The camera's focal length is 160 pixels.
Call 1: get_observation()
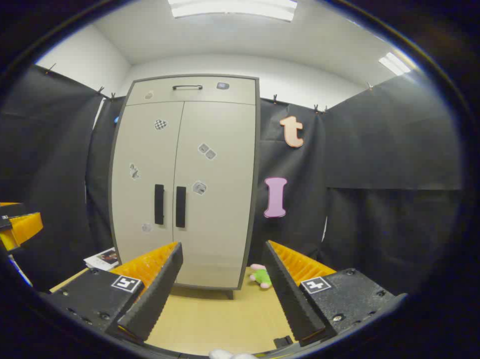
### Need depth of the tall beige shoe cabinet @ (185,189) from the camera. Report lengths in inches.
19.4

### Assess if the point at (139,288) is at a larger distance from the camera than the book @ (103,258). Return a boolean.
false

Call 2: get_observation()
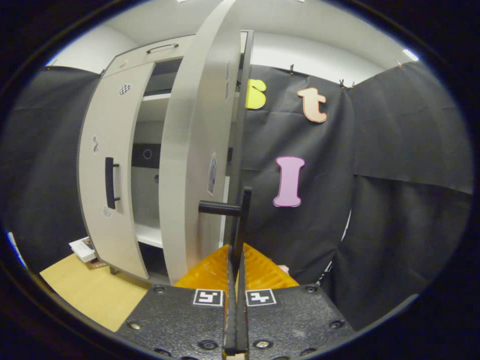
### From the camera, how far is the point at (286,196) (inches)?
34.0

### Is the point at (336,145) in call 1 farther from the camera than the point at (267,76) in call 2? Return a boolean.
true

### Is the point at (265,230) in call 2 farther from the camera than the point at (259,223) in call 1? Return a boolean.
false

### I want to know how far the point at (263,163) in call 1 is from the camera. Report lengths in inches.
43.3

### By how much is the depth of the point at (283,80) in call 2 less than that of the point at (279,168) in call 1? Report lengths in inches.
11.3

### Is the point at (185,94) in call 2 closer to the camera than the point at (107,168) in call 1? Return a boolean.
true

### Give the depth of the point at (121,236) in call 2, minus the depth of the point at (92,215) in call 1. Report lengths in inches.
-16.0

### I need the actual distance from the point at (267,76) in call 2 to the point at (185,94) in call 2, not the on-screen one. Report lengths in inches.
40.7

